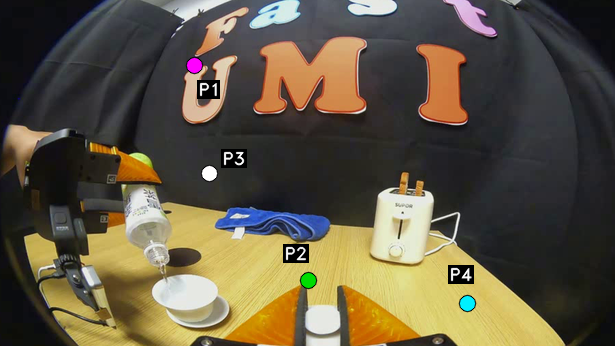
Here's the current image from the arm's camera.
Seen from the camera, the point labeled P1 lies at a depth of 79.3 cm.
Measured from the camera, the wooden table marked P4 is 20.8 cm away.
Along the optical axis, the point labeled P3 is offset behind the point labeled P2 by 45.6 cm.
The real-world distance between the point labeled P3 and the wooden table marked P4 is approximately 89.4 cm.
